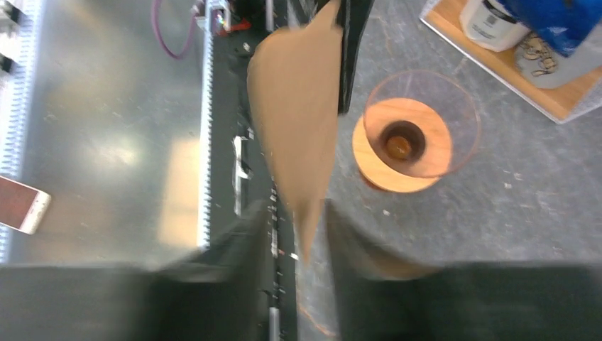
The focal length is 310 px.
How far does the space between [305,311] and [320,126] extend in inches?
16.73

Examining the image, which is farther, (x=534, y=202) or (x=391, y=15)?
(x=391, y=15)

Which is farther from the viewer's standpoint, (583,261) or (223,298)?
(583,261)

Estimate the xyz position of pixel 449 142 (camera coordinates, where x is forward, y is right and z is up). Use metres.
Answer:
(0.374, 0.184, 0.035)

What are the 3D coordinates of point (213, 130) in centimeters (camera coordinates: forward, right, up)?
(54.0, -15.3, 7.2)

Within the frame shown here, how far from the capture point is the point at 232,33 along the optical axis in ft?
1.877

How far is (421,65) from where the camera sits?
54.5 cm

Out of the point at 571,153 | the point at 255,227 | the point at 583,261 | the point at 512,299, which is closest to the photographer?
the point at 512,299

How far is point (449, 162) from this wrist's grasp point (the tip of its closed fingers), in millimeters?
288

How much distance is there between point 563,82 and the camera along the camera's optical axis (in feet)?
1.584

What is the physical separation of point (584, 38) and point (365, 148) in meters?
0.283

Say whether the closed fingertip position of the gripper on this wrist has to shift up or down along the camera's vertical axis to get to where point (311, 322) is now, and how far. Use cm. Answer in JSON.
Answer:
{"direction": "down", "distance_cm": 21.9}

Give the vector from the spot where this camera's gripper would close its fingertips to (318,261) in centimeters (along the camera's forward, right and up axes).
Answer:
(34.3, 3.2, -12.8)

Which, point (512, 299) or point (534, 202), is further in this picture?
point (534, 202)

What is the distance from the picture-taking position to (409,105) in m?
0.385

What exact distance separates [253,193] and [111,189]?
0.827 feet

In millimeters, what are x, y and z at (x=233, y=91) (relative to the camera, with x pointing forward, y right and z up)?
(552, -119, 143)

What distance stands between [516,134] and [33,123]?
0.865 meters

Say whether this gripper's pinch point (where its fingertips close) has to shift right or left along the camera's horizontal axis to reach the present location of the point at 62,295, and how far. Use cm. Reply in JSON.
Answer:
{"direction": "left", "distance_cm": 2.3}

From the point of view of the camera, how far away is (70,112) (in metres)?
0.564

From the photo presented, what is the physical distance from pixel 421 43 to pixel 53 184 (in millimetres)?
707

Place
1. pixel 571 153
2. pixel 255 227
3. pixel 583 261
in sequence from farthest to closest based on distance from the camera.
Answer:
pixel 571 153, pixel 583 261, pixel 255 227

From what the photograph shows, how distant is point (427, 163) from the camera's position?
1.215 feet

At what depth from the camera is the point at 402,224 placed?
1.629 feet

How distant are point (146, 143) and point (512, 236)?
0.635 m

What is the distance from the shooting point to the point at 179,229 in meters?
0.513

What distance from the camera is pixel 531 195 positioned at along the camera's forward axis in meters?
0.493
